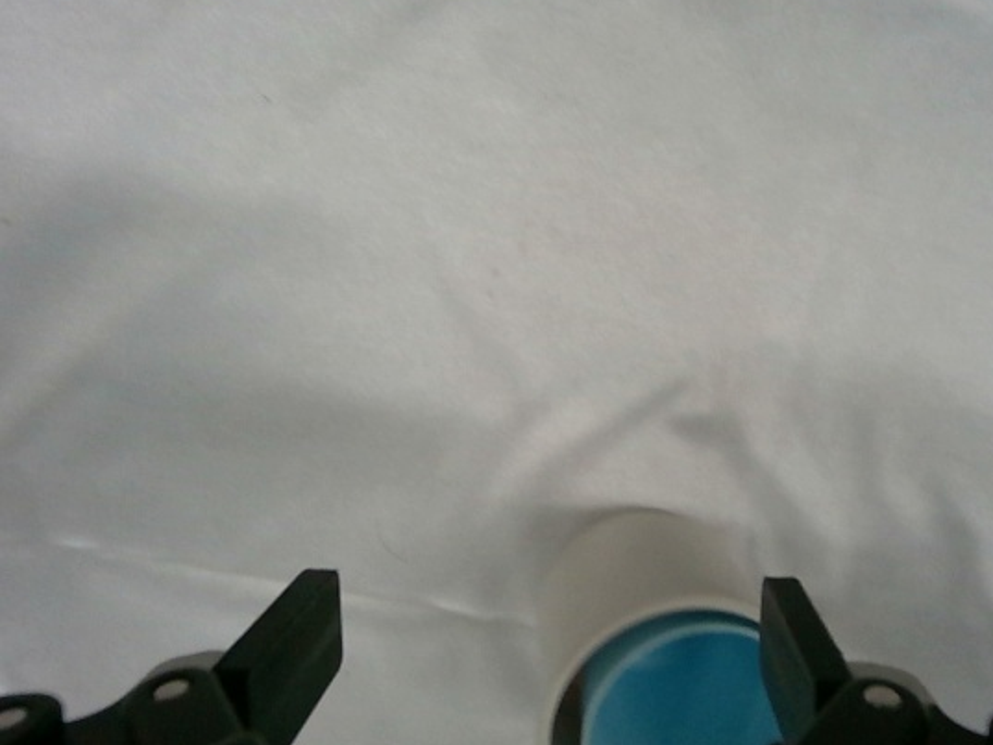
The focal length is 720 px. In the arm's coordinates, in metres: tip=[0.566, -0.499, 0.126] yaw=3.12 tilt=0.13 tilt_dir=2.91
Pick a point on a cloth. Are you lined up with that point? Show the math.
Cloth: at (453, 224)
Where the gripper would land: (531, 457)
Offset right in the image ≈ -0.027 m
Offset up in the image ≈ 0.093 m
Image right, in the arm's axes = (cos(yaw), sin(yaw)) = (cos(3.12), sin(3.12)) = (-1.000, 0.022)
Image up, in the arm's axes = (-sin(yaw), cos(yaw)) = (-0.022, -1.000)
Move = offset right × image right + offset up × image up = -0.027 × (-1.000, 0.022) + 0.093 × (-0.022, -1.000) = (0.025, -0.094) m
Target = tip + move = (0.566, -0.499) + (0.025, -0.094) = (0.591, -0.593) m
Length of the move = √(0.025² + (-0.094)²) = 0.097 m
Lined up (within 0.02 m)? 0.097 ≥ 0.02, so no
